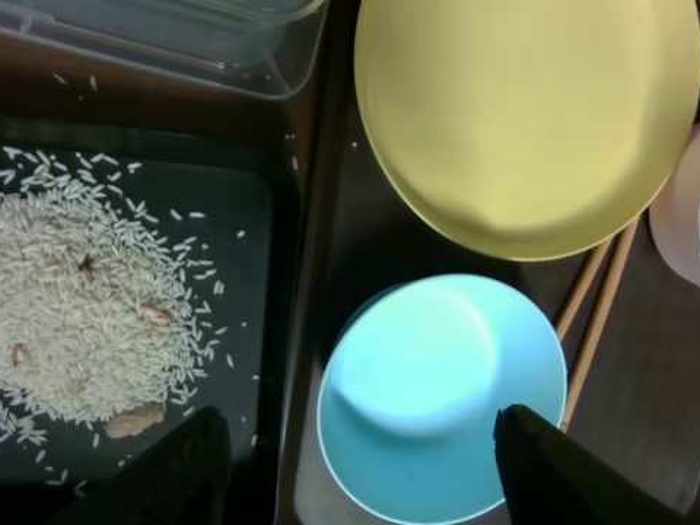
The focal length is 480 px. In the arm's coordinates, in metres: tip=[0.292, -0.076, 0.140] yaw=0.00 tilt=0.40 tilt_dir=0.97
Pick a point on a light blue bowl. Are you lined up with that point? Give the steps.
Light blue bowl: pixel (448, 355)
Spot straight below the gripper: (288, 295)
Offset right in the image ≈ 0.086 m
Offset up in the image ≈ -0.036 m
Image right, in the arm's axes = (cos(yaw), sin(yaw)) = (cos(0.00), sin(0.00)) = (1.000, 0.000)
Image up, in the arm's axes = (-sin(yaw), cos(yaw)) = (0.000, 1.000)
Move = offset right · image right + offset up · image up = 0.086 · (1.000, 0.000) + (-0.036) · (0.000, 1.000) = (0.086, -0.036) m
Target = tip + move = (0.292, -0.076) + (0.086, -0.036) = (0.378, -0.112) m
Length of the move = √(0.086² + (-0.036)²) = 0.093 m
Lined up (within 0.02 m)? 0.093 ≥ 0.02, so no
